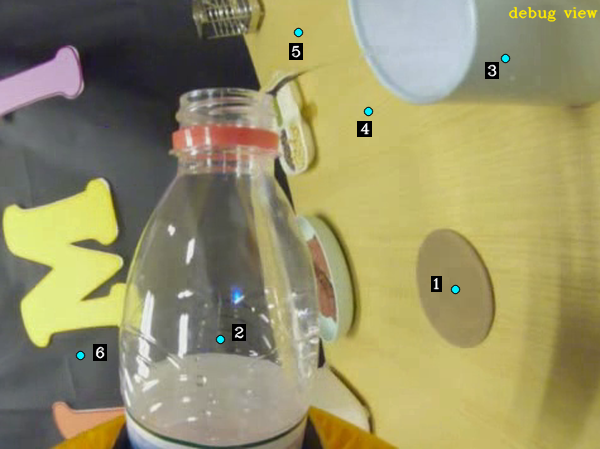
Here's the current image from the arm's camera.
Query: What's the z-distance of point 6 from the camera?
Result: I'd estimate 74.3 cm.
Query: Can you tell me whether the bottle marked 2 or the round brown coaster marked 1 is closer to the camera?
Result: The bottle sits closer.
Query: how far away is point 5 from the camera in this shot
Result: Maybe 52.7 cm.
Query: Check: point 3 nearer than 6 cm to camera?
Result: No.
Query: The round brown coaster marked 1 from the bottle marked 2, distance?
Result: Somewhere around 30.0 cm.
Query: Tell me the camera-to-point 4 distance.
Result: I'd estimate 43.4 cm.
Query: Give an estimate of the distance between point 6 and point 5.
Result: roughly 81.1 cm
